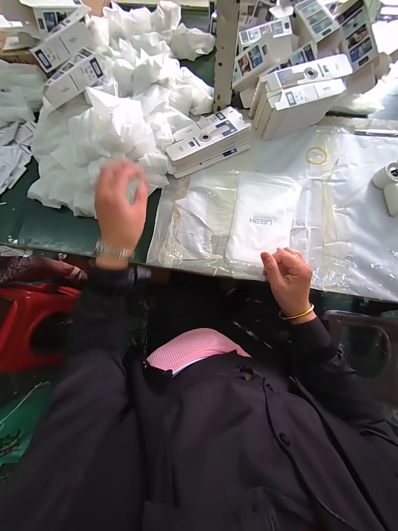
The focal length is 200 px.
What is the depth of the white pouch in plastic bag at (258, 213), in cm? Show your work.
Edge pixels: (272, 175), (256, 267)
True size ≈ 20.5 cm
Size in pixels = √((272 - 256)² + (267 - 175)²) = 93 px
Distance = focal length × true size / size in pixels = 200 × 20.5 / 93 = 44.1 cm
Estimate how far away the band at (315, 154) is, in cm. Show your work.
Edge pixels: (306, 155), (328, 155)
True size ≈ 5.3 cm
Size in pixels = 328 - 306 = 22 px
Distance = focal length × true size / size in pixels = 200 × 5.3 / 22 = 48.2 cm
